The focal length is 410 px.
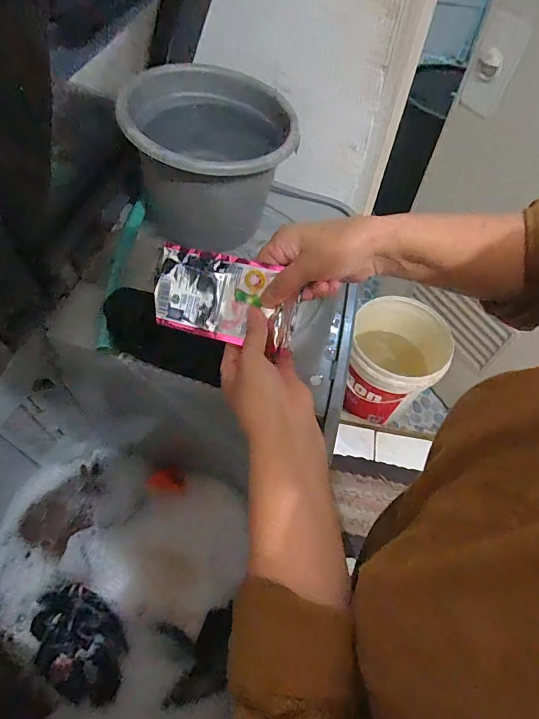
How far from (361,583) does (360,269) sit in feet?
0.743

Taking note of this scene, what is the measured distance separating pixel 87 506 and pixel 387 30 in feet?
2.485

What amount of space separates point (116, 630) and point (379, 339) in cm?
110.8

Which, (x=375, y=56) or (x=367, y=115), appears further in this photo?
(x=367, y=115)

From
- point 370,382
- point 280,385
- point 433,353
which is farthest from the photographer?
point 433,353

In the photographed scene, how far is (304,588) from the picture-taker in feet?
0.798

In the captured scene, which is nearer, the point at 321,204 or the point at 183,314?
the point at 183,314

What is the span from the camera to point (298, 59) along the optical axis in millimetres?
512

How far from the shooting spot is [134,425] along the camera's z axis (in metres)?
0.616

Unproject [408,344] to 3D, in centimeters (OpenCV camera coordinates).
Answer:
(46.7, -5.1, 138.3)

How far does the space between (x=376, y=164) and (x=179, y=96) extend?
29.9 cm

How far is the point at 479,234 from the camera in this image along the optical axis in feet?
1.038

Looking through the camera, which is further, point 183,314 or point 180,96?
point 180,96

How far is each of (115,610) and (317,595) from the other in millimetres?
456

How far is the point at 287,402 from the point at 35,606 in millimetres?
538

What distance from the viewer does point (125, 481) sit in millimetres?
667

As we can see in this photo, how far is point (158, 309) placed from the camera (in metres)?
0.376

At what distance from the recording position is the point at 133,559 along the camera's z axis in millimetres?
612

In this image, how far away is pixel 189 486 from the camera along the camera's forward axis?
67.5 cm

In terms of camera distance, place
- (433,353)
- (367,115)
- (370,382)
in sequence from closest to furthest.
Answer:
(367,115) → (370,382) → (433,353)

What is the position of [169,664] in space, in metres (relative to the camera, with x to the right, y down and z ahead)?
(-0.133, 0.406, 0.549)

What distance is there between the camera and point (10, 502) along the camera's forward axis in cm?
63.6

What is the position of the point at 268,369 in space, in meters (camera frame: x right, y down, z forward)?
(-0.001, 0.007, 0.320)
